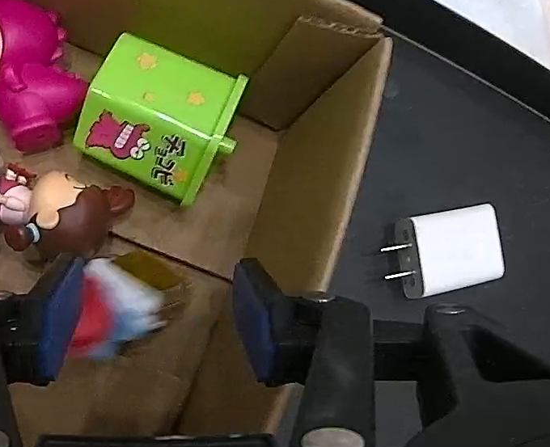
Input: Which is the far one, the point at (501, 229) or the point at (339, 222)?
Output: The point at (501, 229)
Input: Camera-to-point at (283, 137) range?
Output: Around 260 millimeters
Input: Give the 3D distance separating the point at (283, 137) and the point at (147, 174).
Output: Around 71 millimeters
Input: Depth reading at the point at (157, 235)?
Output: Around 240 millimeters
